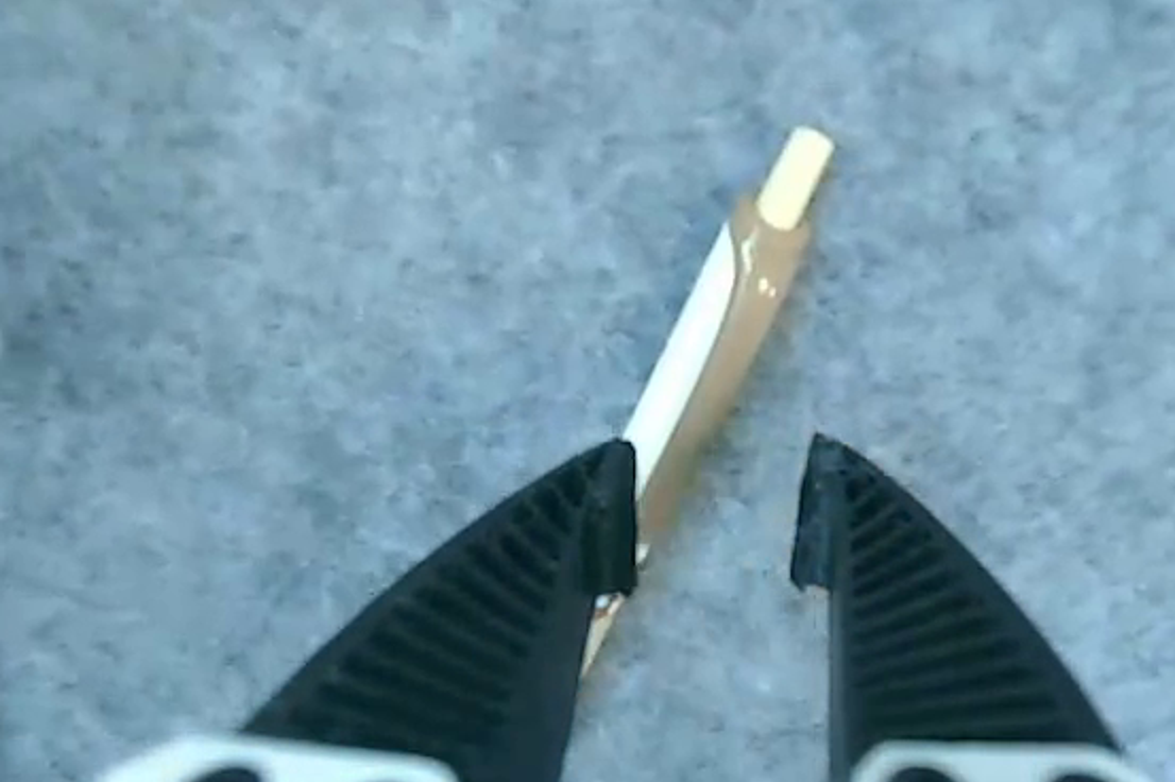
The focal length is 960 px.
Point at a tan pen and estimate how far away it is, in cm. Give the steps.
Location: (734, 311)
Opposite edges: (677, 322), (753, 359)
Size in the image = sqrt((753 - 677)^2 + (359 - 322)^2) = 85 px
Actual size ≈ 1.2 cm
Distance from the camera = focal length * actual size / size in the image = 960 * 1.2 / 85 = 13.6 cm
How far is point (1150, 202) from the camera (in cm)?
12.9
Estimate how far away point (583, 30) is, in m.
0.119
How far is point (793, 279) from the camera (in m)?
0.133
